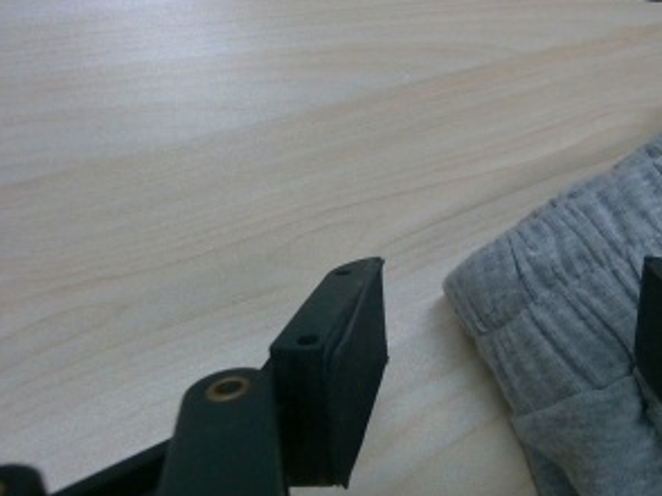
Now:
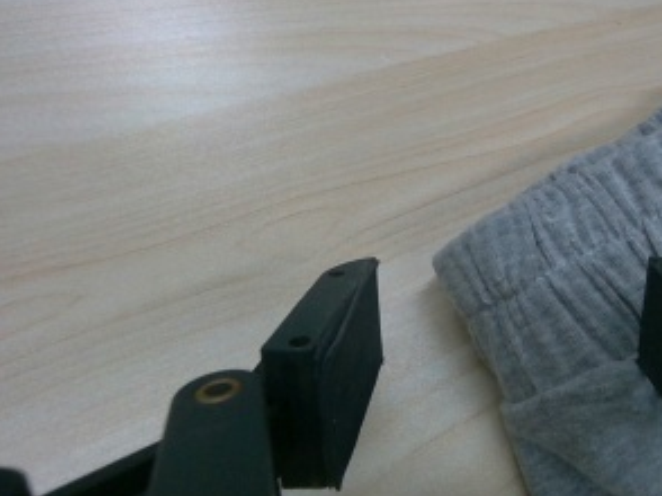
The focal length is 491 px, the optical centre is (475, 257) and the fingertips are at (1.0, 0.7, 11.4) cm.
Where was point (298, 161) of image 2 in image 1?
[325, 176]
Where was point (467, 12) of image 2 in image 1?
[482, 29]
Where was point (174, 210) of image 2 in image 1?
[210, 223]
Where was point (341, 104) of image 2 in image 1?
[364, 120]
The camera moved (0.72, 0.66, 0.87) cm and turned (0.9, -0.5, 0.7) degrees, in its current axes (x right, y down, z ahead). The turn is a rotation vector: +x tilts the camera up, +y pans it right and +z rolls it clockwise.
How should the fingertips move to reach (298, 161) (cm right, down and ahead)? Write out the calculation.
Match in image 1: (325, 176)
Lens distortion: small
Without the rotation = (325, 176) rotated by (-0.9, 0.5, -0.7) degrees = (329, 186)
Shift in x = 329 - 298 = 31 px
Pixels from centre = 329 - 475 = -146 px
Depth = (focal length × move right - pixels from centre × move ahead) / shift = (491 × 0.72 - (-146) × 0.87) / 31 = (353.52 - (-127.02)) / 31 = 480.54 / 31 = 15.5 cm
Right of the camera = (x - centre x) × depth / focal length = (298 - 475) × 15.5 / 491 = -5.6 cm
Down from the camera = (y - centre y) × depth / focal length = (161 - 257) × 15.5 / 491 = -3.0 cm
From the fingertips = (right, down, depth) - fingertips = (-5.6, -3.0, 15.5) - (1.0, 0.7, 11.4) = (-6.6, -3.7, 4.1) cm
Would the fingertips close on that exact spot? no
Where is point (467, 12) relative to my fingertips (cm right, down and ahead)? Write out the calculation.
Match in image 1: (482, 29)
Lens distortion: small
Without the rotation = (482, 29) rotated by (-0.9, 0.5, -0.7) degrees = (484, 38)
Shift in y = 38 - 12 = 26 px
Pixels from centre = 38 - 257 = -219 px
Depth = (focal length × move down - pixels from centre × move ahead) / shift = (491 × 0.66 - (-219) × 0.87) / 26 = (324.06 - (-190.53)) / 26 = 514.59 / 26 = 19.8 cm
Right of the camera = (x - centre x) × depth / focal length = (467 - 475) × 19.8 / 491 = -0.3 cm
Down from the camera = (y - centre y) × depth / focal length = (12 - 257) × 19.8 / 491 = -9.9 cm
From the fingertips = (right, down, depth) - fingertips = (-0.3, -9.9, 19.8) - (1.0, 0.7, 11.4) = (-1.3, -10.6, 8.4) cm
Would the fingertips close on that exact spot? no
